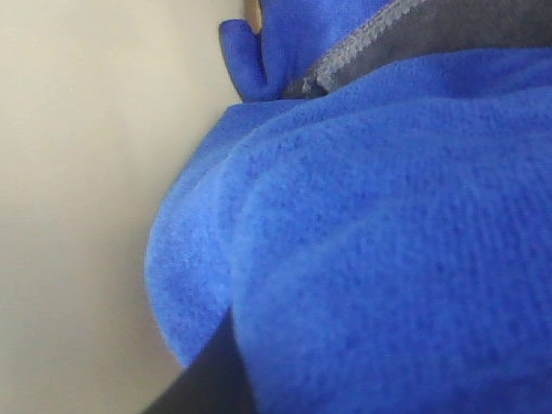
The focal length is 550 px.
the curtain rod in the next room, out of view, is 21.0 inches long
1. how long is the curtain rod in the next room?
the curtain rod is 21.0 inches long.
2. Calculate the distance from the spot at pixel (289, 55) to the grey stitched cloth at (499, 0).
I get 9 centimeters.
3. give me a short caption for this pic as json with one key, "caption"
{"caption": "close-up of bunched blue fabric with a grey stitched strip on a pale surface"}
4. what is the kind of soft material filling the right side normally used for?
soft fabric like that is normally used for making things like clothes or towels.
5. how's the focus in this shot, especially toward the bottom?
soft and blurry
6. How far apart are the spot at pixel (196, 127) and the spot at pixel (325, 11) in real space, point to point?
Straight line: 7 centimeters.
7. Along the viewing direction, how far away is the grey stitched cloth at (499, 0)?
That's 19 centimeters.
